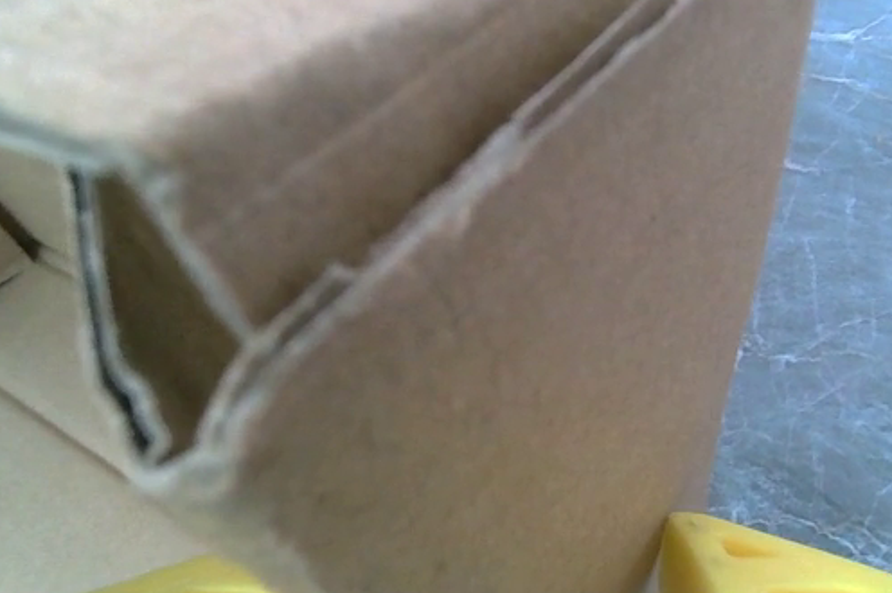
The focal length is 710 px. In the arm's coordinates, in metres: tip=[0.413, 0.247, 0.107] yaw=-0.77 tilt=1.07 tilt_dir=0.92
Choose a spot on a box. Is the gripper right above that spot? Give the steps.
Box: pixel (198, 137)
Spot straight below the gripper: (519, 547)
Error right in the picture ≈ -0.001 m
Error up in the picture ≈ 0.003 m
Picture right, in the arm's axes = (cos(yaw), sin(yaw)) = (cos(-0.77), sin(-0.77)) = (0.718, -0.696)
Picture up, in the arm's axes = (-sin(yaw), cos(yaw)) = (0.696, 0.718)
Move = error right × picture right + error up × picture up = -0.001 × (0.718, -0.696) + 0.003 × (0.696, 0.718) = (0.001, 0.003) m
New position = tip + move = (0.413, 0.247) + (0.001, 0.003) = (0.414, 0.250) m
Distance to move = √(0.001² + 0.003²) = 0.003 m
Lined up (within 0.02 m)? 0.003 < 0.02, so yes
